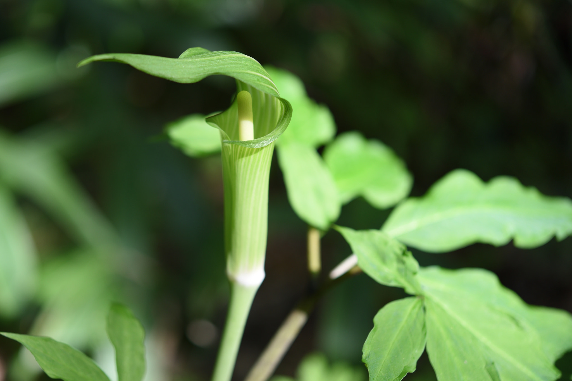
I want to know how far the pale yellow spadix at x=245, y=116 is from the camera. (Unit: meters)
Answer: approx. 0.184 meters
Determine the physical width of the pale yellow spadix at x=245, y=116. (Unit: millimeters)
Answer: approx. 4 millimeters
